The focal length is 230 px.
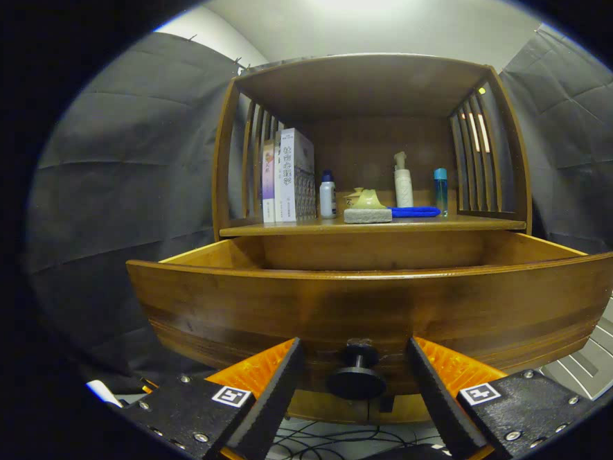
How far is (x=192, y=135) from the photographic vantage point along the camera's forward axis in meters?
0.937

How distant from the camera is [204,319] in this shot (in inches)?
6.38

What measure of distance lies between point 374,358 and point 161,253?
0.944 meters

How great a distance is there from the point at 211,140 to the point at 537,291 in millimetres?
1285

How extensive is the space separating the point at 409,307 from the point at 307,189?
471 mm

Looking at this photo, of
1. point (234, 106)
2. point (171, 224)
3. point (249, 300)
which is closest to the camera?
point (249, 300)

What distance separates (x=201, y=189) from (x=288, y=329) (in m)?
1.022

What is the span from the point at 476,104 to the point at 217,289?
2.141 ft

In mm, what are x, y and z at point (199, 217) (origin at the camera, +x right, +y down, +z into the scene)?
(-498, -70, 963)

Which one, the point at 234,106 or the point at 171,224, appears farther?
the point at 171,224

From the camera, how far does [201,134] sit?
3.199 ft

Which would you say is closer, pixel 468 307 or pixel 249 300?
pixel 468 307

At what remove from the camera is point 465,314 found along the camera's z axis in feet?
0.343

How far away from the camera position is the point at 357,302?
122mm

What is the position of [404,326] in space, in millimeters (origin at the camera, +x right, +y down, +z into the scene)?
(57, 68, 117)

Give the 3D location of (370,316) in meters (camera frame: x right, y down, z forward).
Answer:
(0.037, 0.059, 0.122)

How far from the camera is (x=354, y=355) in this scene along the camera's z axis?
0.404ft

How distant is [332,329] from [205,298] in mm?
100

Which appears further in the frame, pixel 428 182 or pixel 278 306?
pixel 428 182

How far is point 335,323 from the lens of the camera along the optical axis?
128mm

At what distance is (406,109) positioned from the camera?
1.702 feet

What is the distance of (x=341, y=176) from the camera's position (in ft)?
2.052

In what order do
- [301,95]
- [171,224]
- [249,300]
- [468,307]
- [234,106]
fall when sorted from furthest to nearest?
[171,224]
[301,95]
[234,106]
[249,300]
[468,307]
